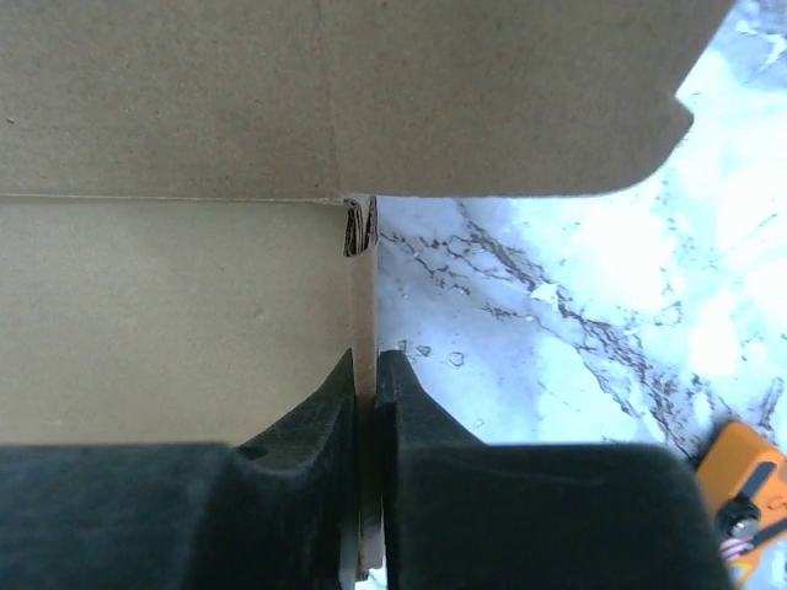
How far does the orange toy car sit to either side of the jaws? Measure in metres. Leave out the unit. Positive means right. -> 0.124
